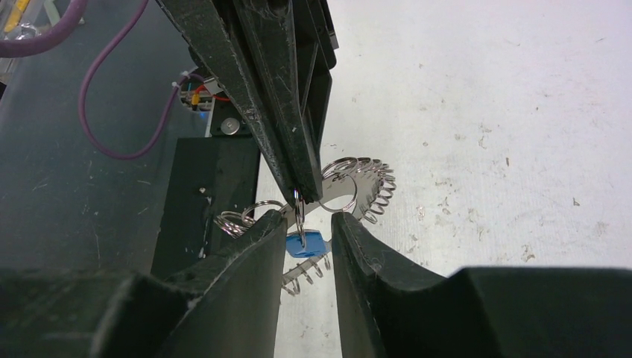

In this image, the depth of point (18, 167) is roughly 53.1 centimeters.
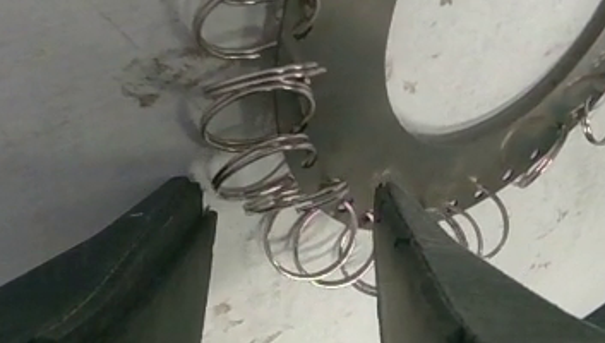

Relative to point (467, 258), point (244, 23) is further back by 3.1 centimeters.
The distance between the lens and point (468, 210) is 23.2 centimeters.
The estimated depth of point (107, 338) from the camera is 8.3 centimeters.
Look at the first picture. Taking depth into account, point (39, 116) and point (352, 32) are 57.1 centimeters apart.
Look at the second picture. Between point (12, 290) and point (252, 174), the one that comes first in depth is point (12, 290).
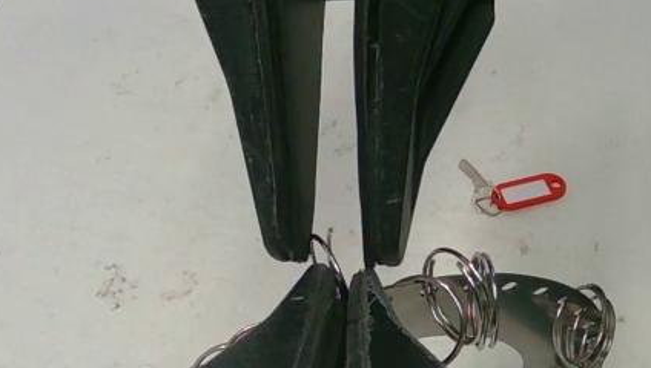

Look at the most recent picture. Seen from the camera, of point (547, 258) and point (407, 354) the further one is point (547, 258).
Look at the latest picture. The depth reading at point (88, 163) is 53.6 centimeters.
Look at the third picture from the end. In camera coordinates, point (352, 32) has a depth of 55.1 centimeters.
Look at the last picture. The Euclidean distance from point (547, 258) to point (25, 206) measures 38.4 centimeters.
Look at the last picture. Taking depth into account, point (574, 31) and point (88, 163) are 40.2 centimeters apart.
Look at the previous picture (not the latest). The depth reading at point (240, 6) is 13.0 centimeters.
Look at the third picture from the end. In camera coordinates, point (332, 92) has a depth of 51.1 centimeters.
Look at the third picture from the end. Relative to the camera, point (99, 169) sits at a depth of 51.0 centimeters.
